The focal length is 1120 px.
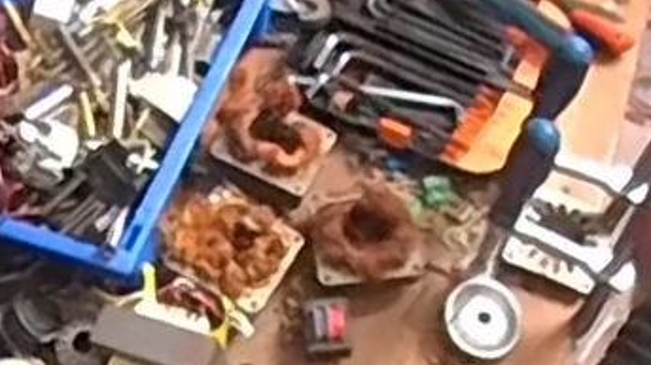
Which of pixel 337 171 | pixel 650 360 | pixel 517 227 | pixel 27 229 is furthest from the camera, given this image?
pixel 337 171

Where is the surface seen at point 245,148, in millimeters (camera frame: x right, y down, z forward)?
(-63, -27, 888)

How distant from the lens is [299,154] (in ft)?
2.93

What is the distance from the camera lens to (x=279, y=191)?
897 millimetres

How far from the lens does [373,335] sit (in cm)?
87.3

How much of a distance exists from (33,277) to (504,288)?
1.182 feet

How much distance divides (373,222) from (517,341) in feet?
0.47

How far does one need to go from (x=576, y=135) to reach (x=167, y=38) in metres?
0.38

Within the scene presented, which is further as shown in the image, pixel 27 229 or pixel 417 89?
pixel 417 89

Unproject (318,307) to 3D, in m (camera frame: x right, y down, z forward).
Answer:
(-0.005, 0.094, 0.850)

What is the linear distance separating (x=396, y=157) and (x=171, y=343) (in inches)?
10.79

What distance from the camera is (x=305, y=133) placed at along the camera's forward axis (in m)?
0.93

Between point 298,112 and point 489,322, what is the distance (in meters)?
0.24

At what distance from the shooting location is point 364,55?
1.00 m

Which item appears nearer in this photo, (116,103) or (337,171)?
(116,103)

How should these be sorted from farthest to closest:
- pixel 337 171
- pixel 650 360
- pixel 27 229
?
1. pixel 337 171
2. pixel 27 229
3. pixel 650 360

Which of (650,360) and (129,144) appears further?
(129,144)

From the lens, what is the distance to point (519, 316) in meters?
0.88

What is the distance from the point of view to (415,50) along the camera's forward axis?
100.2cm

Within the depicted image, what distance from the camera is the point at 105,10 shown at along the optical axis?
0.90 m

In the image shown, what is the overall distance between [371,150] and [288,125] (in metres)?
0.08

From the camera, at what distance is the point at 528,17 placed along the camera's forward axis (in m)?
1.00

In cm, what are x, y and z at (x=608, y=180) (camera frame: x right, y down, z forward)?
(22.9, -0.2, 90.7)
